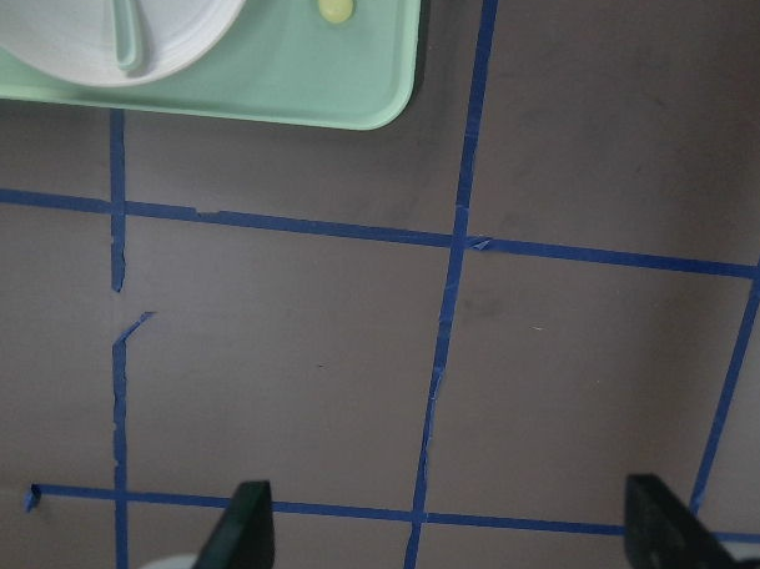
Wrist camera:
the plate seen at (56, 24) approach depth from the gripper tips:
23cm
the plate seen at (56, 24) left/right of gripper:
left
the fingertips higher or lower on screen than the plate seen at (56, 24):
lower
